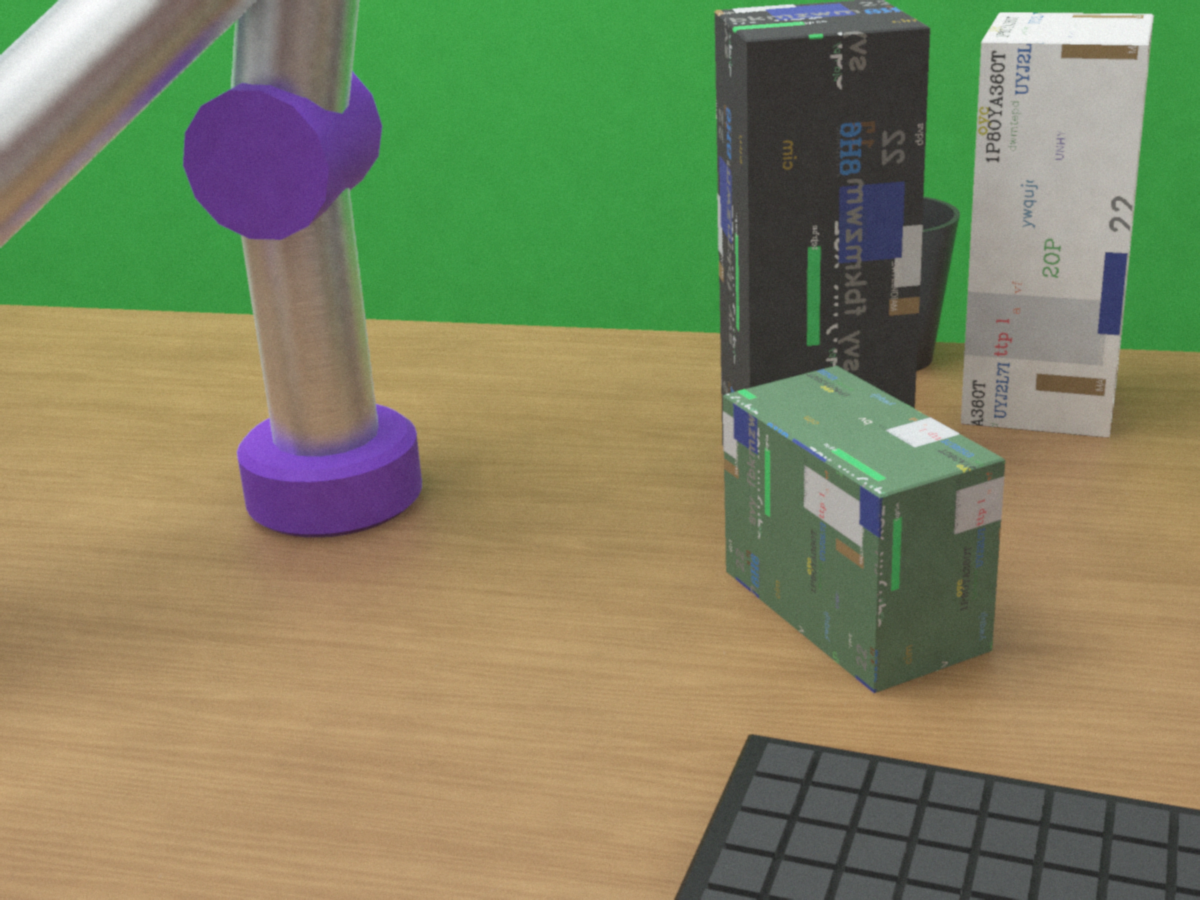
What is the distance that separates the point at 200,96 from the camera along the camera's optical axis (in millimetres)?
1271

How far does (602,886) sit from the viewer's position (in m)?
0.498

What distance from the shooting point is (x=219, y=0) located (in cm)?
60.2

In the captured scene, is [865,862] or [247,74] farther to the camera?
[247,74]

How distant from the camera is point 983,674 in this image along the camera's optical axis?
23.38 inches

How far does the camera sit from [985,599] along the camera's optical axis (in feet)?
1.949

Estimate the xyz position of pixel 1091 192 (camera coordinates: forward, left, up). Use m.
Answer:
(0.725, -0.229, 0.120)

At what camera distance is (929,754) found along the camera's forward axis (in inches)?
21.69

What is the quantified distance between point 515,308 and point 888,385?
0.623 m

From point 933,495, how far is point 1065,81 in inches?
9.94

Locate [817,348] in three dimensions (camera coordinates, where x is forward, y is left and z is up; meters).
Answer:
(0.692, -0.097, 0.045)

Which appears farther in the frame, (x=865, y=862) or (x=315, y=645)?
(x=315, y=645)

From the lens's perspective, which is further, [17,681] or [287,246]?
[287,246]

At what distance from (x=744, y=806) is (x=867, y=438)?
0.158 meters

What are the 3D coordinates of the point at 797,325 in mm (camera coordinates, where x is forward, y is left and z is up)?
(686, -87, 55)

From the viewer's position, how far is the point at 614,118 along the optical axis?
1.197 metres

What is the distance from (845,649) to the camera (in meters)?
0.596

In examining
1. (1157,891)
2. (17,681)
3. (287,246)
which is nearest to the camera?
(1157,891)

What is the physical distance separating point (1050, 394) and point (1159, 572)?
143 mm

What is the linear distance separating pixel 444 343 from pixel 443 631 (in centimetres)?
32.6

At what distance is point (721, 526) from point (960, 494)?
16.4 centimetres

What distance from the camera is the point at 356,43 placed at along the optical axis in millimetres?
1220

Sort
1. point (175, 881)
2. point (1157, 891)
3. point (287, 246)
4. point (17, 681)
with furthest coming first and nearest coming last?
point (287, 246), point (17, 681), point (175, 881), point (1157, 891)
